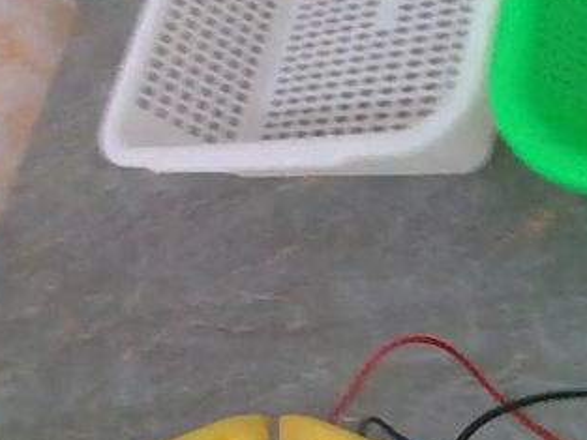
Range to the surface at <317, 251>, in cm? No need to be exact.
47 centimeters
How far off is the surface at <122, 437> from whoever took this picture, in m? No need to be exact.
0.51 meters
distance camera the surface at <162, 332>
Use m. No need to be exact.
0.53 meters
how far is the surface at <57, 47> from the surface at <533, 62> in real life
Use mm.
685 millimeters
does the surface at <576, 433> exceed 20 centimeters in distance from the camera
Yes
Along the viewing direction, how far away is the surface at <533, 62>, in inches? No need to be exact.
13 inches
